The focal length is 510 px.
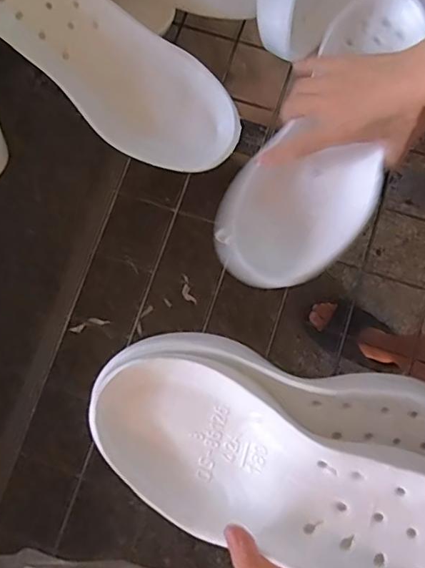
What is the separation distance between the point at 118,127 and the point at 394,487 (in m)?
0.39

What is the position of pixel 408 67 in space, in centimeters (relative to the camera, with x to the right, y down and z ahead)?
(14.6, -16.1, 36.8)

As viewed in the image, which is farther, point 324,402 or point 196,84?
point 196,84

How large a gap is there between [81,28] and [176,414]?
0.36 m

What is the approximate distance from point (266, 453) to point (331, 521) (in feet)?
0.20

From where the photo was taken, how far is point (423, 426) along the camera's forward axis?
0.41 meters

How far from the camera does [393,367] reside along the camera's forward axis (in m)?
1.19

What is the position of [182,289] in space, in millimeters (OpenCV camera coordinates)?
(-74, 12, 1274)

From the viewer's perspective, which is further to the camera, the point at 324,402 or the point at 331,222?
the point at 331,222

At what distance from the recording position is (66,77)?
0.47 meters

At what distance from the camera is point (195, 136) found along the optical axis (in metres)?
0.51

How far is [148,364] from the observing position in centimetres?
41.1

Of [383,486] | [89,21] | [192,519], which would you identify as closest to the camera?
[383,486]

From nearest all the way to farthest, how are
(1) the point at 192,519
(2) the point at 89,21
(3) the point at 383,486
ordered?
(3) the point at 383,486 → (1) the point at 192,519 → (2) the point at 89,21

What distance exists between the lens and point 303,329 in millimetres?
1279

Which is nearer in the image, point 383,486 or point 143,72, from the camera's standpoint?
point 383,486

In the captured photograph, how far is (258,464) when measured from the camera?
40.5 centimetres

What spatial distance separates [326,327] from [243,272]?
0.84m

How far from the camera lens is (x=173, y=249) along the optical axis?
123.7 cm

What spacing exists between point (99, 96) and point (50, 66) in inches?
2.05

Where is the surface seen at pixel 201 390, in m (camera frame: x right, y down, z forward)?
(-0.009, 0.083, 0.414)

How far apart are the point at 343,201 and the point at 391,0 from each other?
19.7 centimetres

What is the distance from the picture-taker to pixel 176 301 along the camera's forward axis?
50.50 inches
